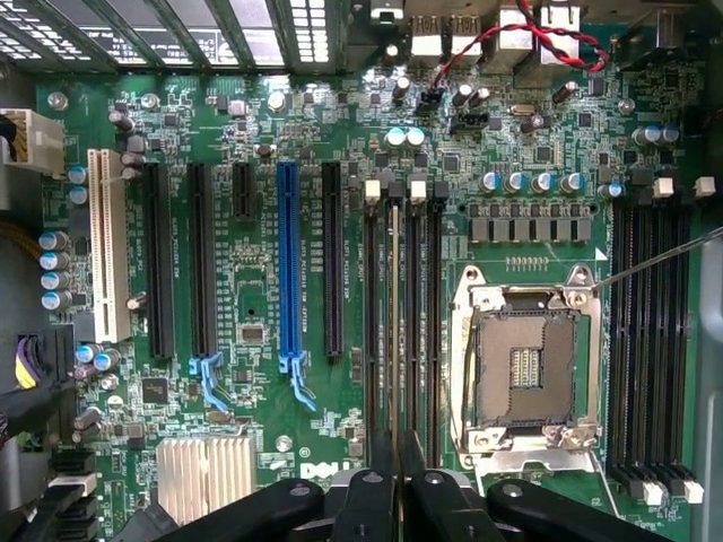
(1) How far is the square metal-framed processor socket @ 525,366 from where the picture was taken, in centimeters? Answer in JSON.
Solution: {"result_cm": 22.5}
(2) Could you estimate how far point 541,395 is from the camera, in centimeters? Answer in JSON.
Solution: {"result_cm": 22.5}
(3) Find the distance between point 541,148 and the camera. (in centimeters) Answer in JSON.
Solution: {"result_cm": 21.9}
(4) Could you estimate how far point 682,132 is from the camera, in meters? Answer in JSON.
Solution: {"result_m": 0.223}
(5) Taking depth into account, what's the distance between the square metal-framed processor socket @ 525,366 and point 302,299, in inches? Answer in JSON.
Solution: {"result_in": 4.6}
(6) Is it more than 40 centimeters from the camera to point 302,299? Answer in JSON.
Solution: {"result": false}
